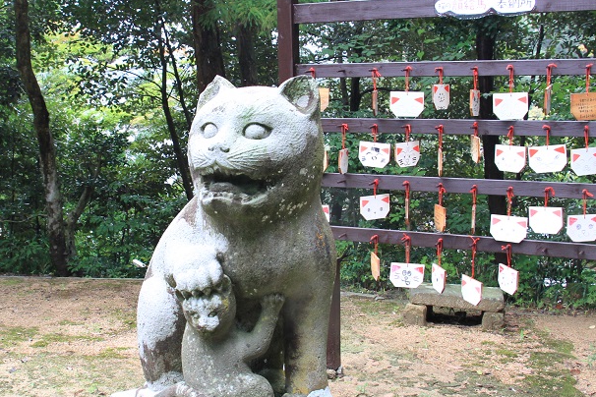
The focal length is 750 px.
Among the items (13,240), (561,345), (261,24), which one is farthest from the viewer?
(13,240)

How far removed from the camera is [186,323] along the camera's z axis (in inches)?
100

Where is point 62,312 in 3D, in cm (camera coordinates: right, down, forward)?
(-220, 107, 679)

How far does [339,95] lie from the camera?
375 inches

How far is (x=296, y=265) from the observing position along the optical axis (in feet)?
8.05

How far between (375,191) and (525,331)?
227 centimetres

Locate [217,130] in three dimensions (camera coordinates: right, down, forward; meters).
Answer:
(-0.25, -0.21, 2.33)

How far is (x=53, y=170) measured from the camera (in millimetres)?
8469

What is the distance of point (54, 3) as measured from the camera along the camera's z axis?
8666 mm

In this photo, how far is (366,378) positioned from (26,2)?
568 cm

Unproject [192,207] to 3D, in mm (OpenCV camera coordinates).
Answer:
(-369, 33, 2579)

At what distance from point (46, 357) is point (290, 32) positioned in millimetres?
3028

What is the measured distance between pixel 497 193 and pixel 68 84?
8025 millimetres

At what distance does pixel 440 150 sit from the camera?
15.2 ft

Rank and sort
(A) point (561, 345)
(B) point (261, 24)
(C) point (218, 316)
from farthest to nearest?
(B) point (261, 24)
(A) point (561, 345)
(C) point (218, 316)

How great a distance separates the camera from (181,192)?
10.2m

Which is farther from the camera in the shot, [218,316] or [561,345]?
[561,345]

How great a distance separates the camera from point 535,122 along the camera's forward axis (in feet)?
14.7

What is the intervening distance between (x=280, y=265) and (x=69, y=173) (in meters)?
7.68

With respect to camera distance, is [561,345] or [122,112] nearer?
[561,345]

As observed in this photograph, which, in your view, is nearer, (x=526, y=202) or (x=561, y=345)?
(x=561, y=345)

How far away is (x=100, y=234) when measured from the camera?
9216 millimetres

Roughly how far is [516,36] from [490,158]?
1943mm
